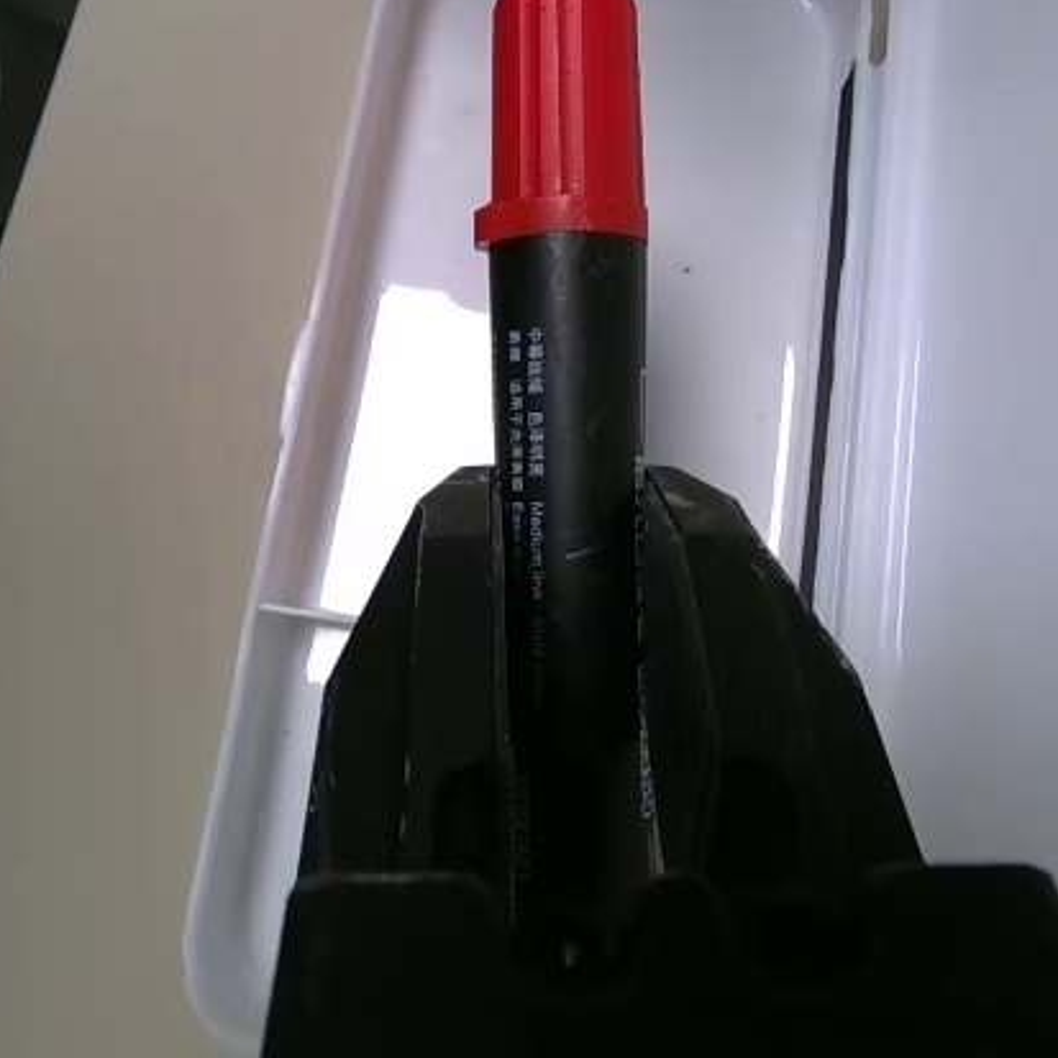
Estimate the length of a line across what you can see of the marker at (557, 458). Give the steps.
Physical span ≈ 1.5 cm
Endpoints: (499, 458), (640, 458)
Apparent span = 640 - 499 = 141 px
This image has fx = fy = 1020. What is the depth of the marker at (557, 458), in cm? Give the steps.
Distance = focal length * physical span / apparent span = 1020 * 1.5 / 141 = 10.9 cm
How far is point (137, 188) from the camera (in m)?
0.18
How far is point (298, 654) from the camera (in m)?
0.16
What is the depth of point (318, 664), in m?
0.16
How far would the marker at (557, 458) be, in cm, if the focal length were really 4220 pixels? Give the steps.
Distance = focal length * physical span / apparent span = 4220 * 1.5 / 141 = 44.9 cm
